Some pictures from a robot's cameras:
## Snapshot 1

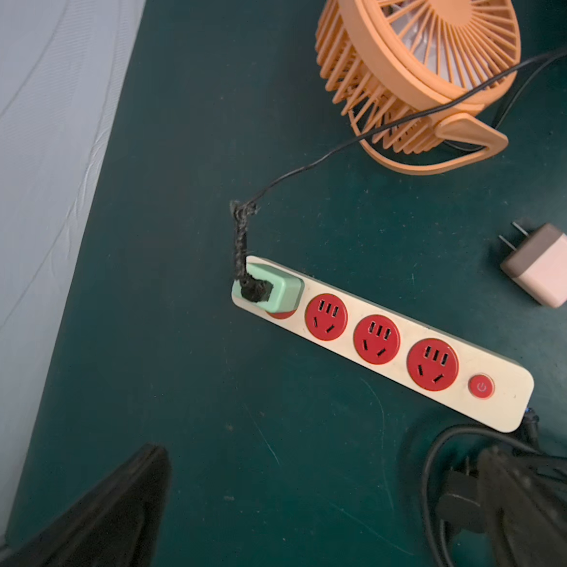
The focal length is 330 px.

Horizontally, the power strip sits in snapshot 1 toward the right.
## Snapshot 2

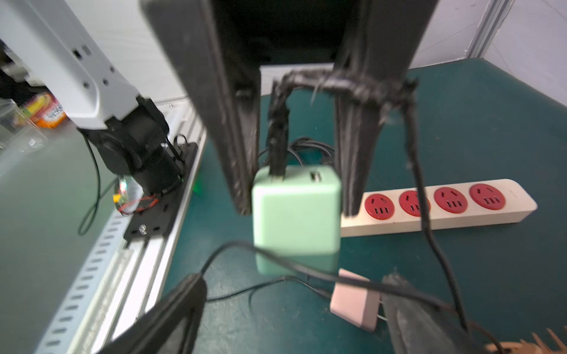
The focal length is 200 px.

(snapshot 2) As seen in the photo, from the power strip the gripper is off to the left.
